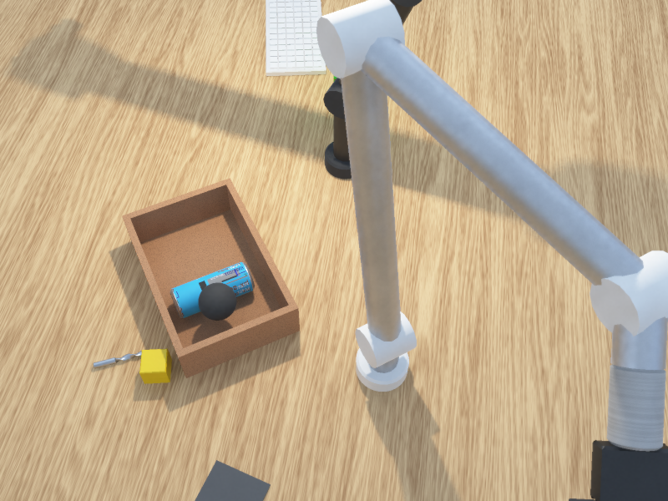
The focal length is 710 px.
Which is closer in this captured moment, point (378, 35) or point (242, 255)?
point (378, 35)

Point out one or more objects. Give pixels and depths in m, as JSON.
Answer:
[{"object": "ball", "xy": [217, 301], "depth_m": 1.122}, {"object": "can", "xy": [194, 289], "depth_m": 1.174}, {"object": "block", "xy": [155, 366], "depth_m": 1.111}]

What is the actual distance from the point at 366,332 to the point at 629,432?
0.438 m

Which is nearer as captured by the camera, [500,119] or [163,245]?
[163,245]

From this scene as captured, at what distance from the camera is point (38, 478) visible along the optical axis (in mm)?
1052

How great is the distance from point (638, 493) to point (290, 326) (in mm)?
616

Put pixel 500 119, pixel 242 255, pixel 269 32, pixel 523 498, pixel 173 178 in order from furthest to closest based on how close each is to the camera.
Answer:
pixel 269 32
pixel 500 119
pixel 173 178
pixel 242 255
pixel 523 498

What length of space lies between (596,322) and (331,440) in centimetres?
49.3

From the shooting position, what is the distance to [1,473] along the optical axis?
1055 millimetres

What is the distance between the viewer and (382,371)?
1110 millimetres

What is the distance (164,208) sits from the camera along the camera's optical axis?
1.253 meters

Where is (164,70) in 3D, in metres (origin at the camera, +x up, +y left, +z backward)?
(0.393, 0.369, -1.558)

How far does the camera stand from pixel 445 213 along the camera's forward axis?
1.340 metres

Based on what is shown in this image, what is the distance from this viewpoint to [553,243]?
70.1 cm

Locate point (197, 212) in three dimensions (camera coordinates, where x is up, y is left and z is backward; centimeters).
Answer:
(6.9, 24.9, -130.1)

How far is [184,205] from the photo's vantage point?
4.171 ft

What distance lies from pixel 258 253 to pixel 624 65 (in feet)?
3.108

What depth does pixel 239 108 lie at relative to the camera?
1494mm
